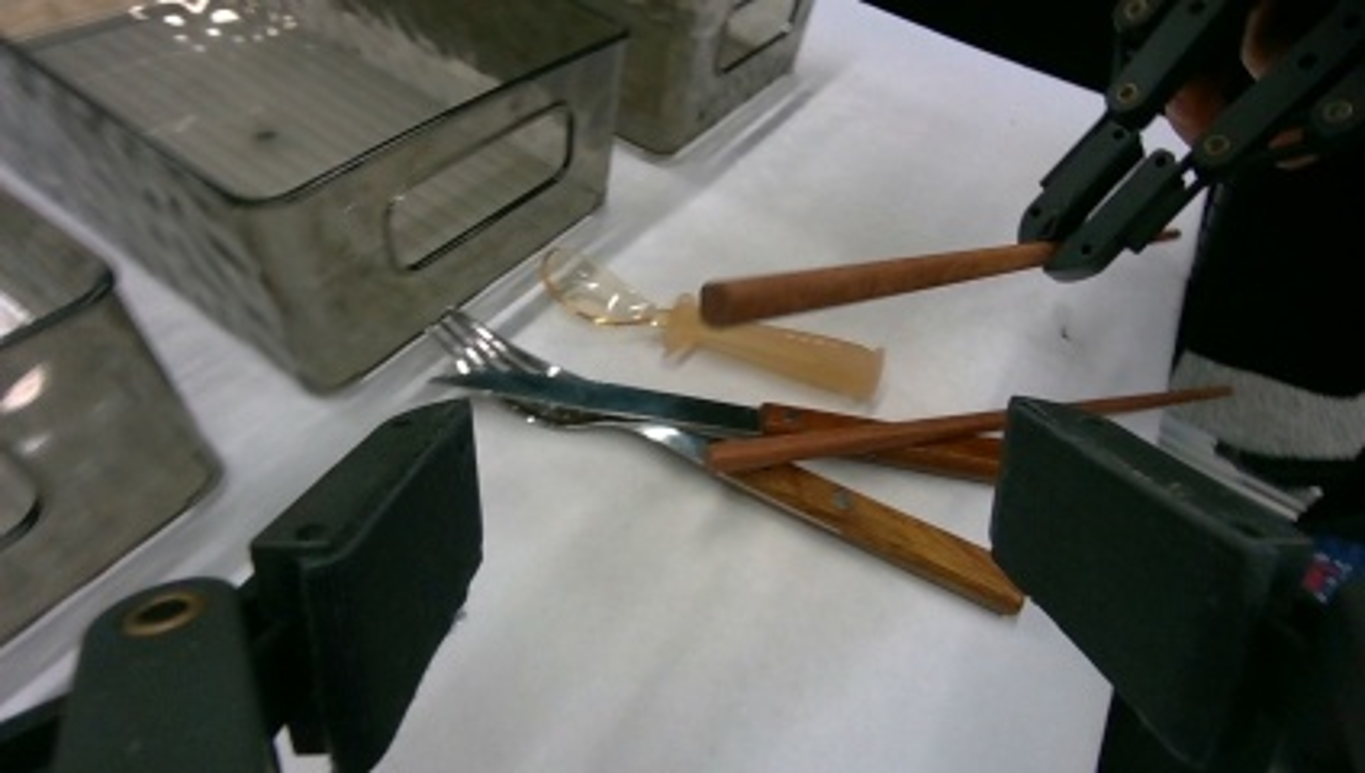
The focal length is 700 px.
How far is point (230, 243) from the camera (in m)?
0.183
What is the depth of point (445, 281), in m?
0.237
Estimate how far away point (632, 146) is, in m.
0.340
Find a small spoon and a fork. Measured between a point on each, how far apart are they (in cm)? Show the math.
Small spoon: pixel (816, 362), depth ≈ 24.8 cm
Fork: pixel (922, 549), depth ≈ 21.0 cm
Difference in the image plane ≈ 6.3 cm
Depth difference = 24.8 - 21.0 = 3.8 cm
Distance = √(difference in the image plane² + depth difference²) = √(6.3² + 3.8²) = 7.4 cm
